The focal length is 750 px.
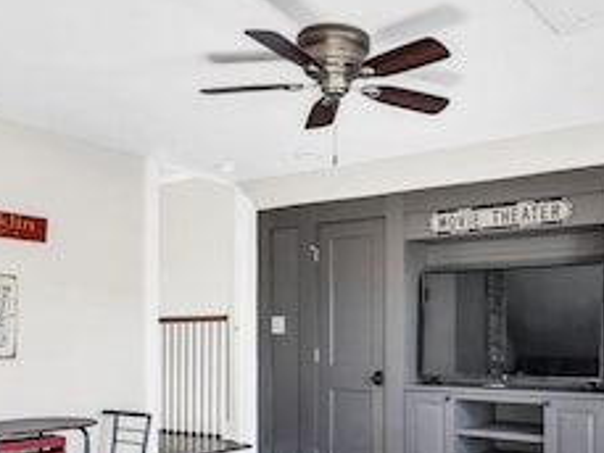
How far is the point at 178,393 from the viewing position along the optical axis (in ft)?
23.0

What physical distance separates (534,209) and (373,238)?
4.13 ft

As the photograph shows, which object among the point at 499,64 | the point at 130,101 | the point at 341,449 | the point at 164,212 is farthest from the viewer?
the point at 164,212

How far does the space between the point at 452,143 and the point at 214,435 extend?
331 cm

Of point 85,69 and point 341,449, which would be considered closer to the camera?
point 85,69

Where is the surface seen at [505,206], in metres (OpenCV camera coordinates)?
(1.35, -0.12, 4.85)

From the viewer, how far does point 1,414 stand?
4642 millimetres

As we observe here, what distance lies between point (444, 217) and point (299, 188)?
132 cm

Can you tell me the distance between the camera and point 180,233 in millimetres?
7576

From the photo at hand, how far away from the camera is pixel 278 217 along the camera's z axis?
6.08 m

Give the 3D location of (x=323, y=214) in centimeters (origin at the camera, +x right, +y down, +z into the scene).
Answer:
(19, -6, 580)

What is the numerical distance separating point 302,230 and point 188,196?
2002 mm

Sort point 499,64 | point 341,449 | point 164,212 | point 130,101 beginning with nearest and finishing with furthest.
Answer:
point 499,64, point 130,101, point 341,449, point 164,212

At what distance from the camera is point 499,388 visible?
4.72 meters

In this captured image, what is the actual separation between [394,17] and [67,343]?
122 inches

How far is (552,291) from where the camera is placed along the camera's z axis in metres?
4.66

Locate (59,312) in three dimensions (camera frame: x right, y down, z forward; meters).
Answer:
(-1.53, 0.59, 5.04)

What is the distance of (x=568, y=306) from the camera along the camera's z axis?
14.9 feet

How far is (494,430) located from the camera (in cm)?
473

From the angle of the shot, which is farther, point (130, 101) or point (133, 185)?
point (133, 185)

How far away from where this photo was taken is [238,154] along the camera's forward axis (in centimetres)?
552

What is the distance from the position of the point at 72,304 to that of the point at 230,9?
103 inches

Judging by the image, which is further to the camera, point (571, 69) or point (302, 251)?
point (302, 251)
